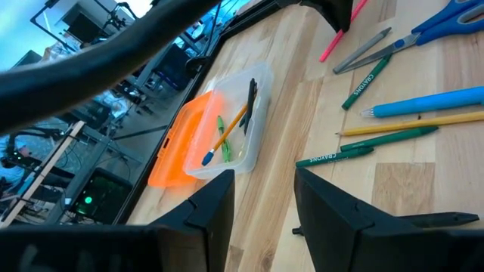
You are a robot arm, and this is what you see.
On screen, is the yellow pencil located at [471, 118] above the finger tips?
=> yes
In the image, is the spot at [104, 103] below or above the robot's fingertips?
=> above
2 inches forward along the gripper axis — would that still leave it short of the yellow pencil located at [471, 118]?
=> yes
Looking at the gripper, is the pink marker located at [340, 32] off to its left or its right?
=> right
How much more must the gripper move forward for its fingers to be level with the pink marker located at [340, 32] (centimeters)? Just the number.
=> 32.6
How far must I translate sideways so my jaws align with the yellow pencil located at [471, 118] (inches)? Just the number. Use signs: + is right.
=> 7.0
